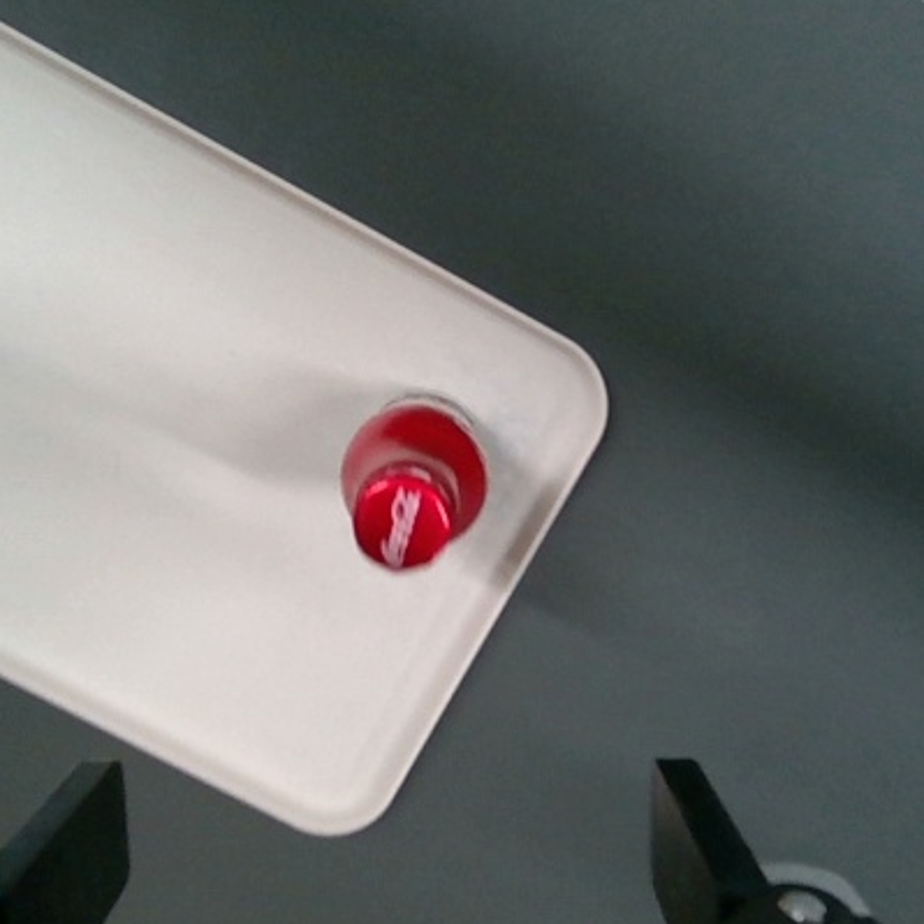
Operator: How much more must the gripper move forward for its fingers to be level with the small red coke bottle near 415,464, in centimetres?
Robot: 10.0cm
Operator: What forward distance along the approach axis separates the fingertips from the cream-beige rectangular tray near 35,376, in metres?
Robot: 0.264m
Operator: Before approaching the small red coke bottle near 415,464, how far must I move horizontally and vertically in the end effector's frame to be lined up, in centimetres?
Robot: right by 0.4cm and up by 4.3cm
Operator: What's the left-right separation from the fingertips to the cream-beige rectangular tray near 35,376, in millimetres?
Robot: left by 176mm
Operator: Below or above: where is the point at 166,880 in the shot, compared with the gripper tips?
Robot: below
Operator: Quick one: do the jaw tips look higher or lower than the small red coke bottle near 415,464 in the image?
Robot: lower
